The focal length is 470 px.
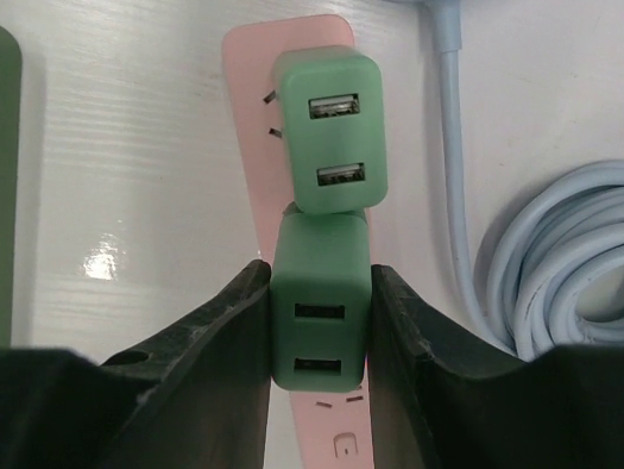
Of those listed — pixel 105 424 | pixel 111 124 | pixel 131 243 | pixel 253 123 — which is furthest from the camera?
pixel 131 243

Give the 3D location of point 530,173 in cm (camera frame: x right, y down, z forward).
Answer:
(9.7, -2.7, 20.3)

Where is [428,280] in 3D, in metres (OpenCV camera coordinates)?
(0.056, 0.022, 0.223)

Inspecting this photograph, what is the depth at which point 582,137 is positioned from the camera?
0.197 meters

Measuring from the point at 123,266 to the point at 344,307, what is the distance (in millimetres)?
130

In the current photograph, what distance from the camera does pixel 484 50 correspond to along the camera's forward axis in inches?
7.02

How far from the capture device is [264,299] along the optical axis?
11.8 cm

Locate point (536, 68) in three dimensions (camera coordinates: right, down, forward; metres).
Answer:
(0.092, -0.067, 0.182)

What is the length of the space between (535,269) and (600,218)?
0.031 m

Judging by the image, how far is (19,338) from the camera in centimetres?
22.3

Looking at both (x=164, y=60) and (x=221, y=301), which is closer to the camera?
(x=221, y=301)

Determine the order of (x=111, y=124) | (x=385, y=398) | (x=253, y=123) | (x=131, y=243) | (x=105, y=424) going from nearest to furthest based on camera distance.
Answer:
(x=105, y=424), (x=385, y=398), (x=253, y=123), (x=111, y=124), (x=131, y=243)

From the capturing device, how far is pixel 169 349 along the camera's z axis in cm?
7.8

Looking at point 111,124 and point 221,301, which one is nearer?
point 221,301

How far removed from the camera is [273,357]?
12.7cm

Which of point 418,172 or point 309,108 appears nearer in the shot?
point 309,108

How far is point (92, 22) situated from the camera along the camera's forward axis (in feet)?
0.546

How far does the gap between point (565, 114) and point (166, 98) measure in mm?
165

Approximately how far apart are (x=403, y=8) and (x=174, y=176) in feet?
0.368

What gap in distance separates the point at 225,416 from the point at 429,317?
0.044 m

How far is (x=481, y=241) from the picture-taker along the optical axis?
0.216m

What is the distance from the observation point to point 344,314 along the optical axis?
0.118 meters

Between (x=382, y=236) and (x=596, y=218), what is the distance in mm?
86
